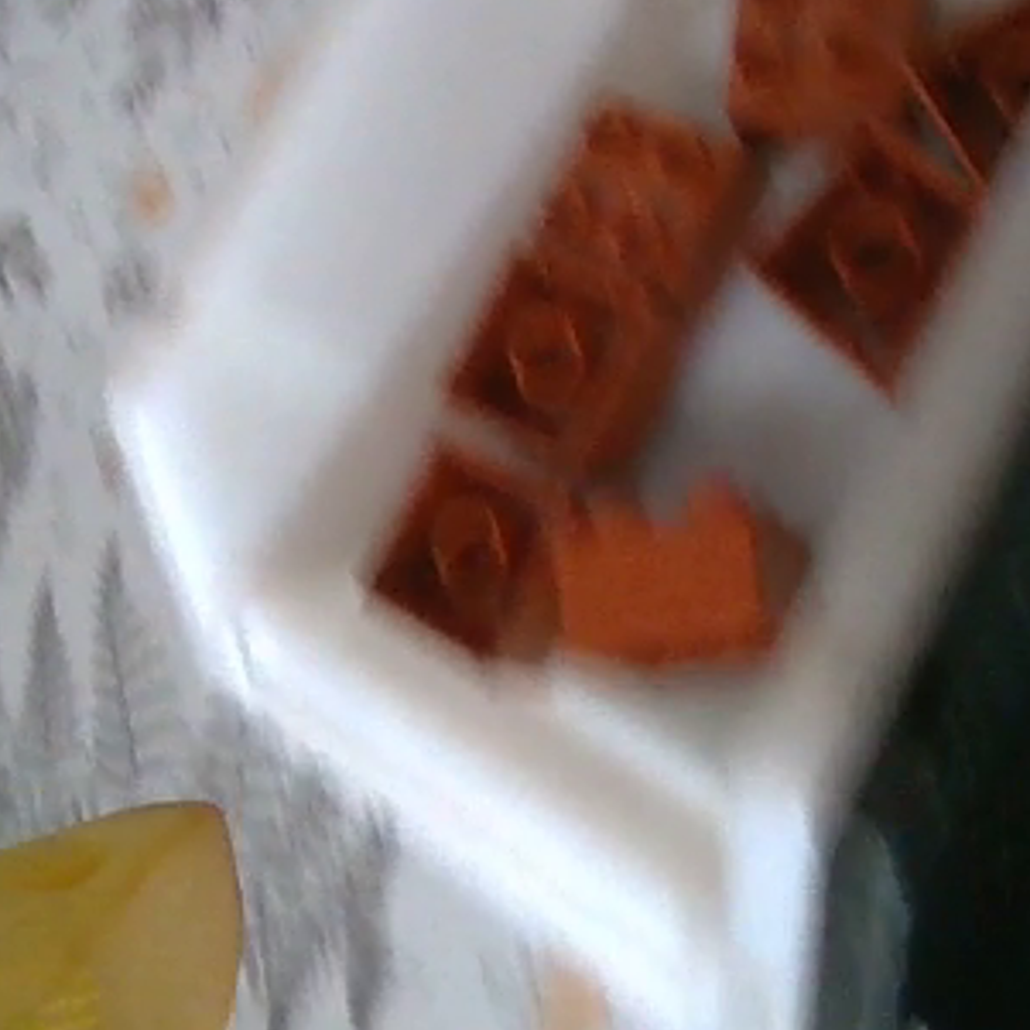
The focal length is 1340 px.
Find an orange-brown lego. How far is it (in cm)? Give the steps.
Position in the image: (699, 586)
Edges: (552, 581), (801, 567)
Size in pixels = sqrt((801 - 552)^2 + (581 - 567)^2) = 249 px
Real size: about 3.8 cm
Distance = focal length * real size / size in pixels = 1340 * 3.8 / 249 = 20.4 cm
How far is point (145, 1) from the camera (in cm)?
34.8
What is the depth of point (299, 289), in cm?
20.6
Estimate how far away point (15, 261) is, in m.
0.338
